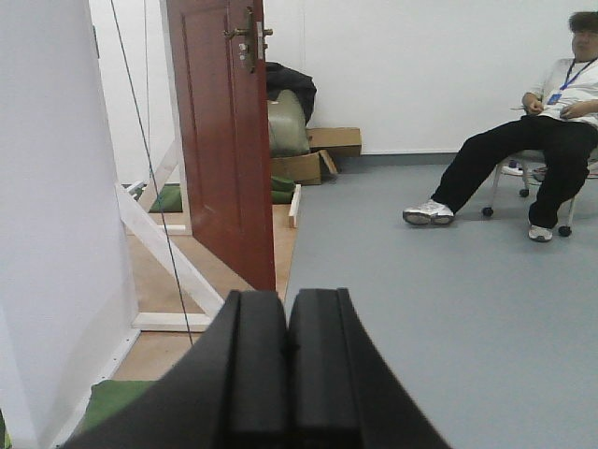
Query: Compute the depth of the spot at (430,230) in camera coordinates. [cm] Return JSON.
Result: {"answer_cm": 263}
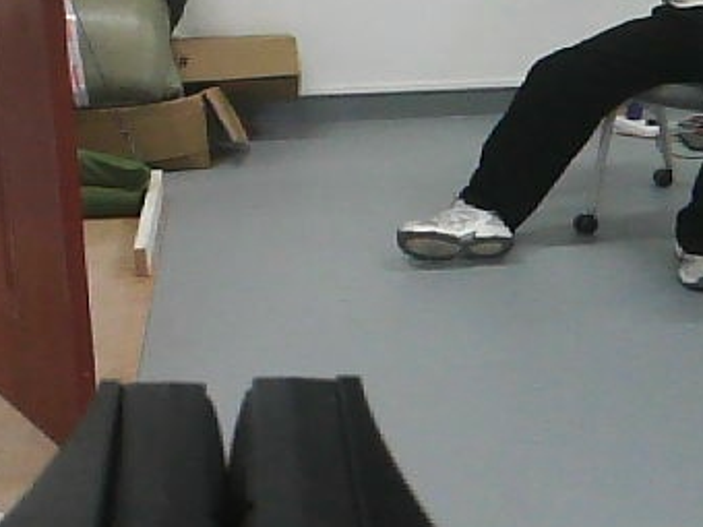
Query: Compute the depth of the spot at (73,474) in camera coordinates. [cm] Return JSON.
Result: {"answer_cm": 10}
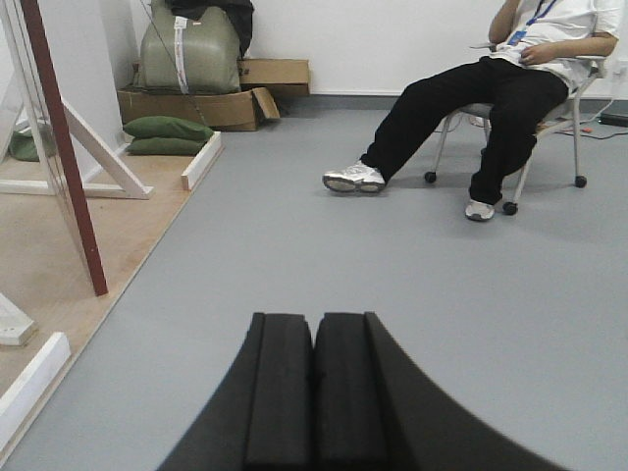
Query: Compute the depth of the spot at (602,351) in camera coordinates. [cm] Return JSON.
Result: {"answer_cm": 139}
